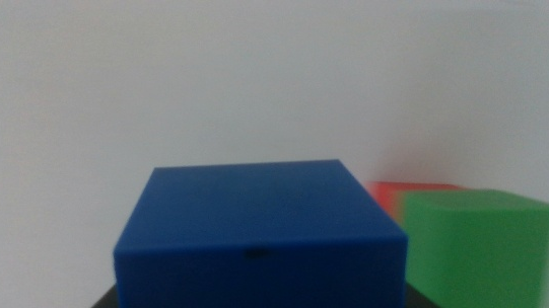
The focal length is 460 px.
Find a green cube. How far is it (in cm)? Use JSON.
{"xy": [480, 231], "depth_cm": 16.7}
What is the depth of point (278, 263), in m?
0.084
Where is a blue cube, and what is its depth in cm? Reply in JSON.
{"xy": [261, 249], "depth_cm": 8.3}
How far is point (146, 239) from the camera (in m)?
0.087
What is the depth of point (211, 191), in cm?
12.1
